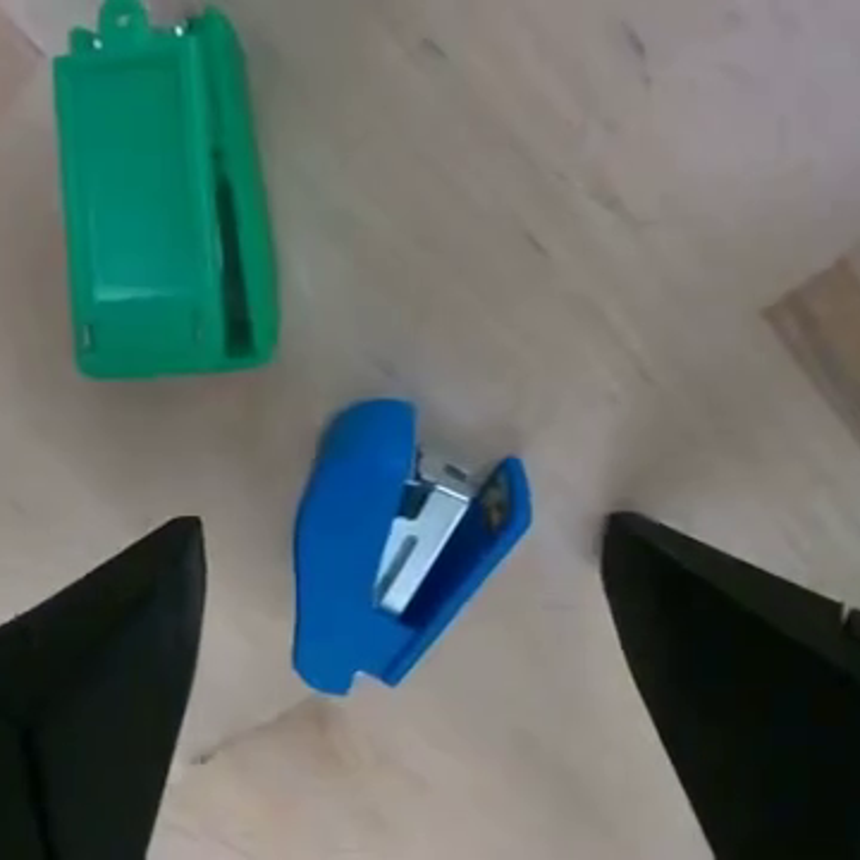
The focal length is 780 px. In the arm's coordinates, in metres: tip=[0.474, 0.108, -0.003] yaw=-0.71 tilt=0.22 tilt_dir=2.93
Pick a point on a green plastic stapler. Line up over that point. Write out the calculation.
Green plastic stapler: at (166, 197)
Going straight down, the gripper lands at: (425, 560)
Offset right in the image ~ -0.026 m
Offset up in the image ~ 0.052 m
Image right, in the arm's axes = (cos(yaw), sin(yaw)) = (cos(-0.71), sin(-0.71)) = (0.758, -0.652)
Image up, in the arm's axes = (-sin(yaw), cos(yaw)) = (0.652, 0.758)
Move = offset right * image right + offset up * image up = -0.026 * (0.758, -0.652) + 0.052 * (0.652, 0.758) = (0.014, 0.056) m
Goal = tip + move = (0.474, 0.108) + (0.014, 0.056) = (0.488, 0.164) m
Distance to move = sqrt(0.014**2 + 0.056**2) = 0.058 m
Lined up already (within 0.02 m)? 0.058 >= 0.02, so no
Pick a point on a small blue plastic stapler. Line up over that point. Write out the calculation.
Small blue plastic stapler: at (402, 548)
Going straight down, the gripper lands at: (425, 560)
Offset right in the image ~ -0.002 m
Offset up in the image ~ 0.007 m
Image right, in the arm's axes = (cos(yaw), sin(yaw)) = (cos(-0.71), sin(-0.71)) = (0.758, -0.652)
Image up, in the arm's axes = (-sin(yaw), cos(yaw)) = (0.652, 0.758)
Move = offset right * image right + offset up * image up = -0.002 * (0.758, -0.652) + 0.007 * (0.652, 0.758) = (0.003, 0.007) m
Goal = tip + move = (0.474, 0.108) + (0.003, 0.007) = (0.477, 0.115) m
Distance to move = sqrt(0.003**2 + 0.007**2) = 0.008 m
Lined up already (within 0.02 m)? 0.008 < 0.02, so yes
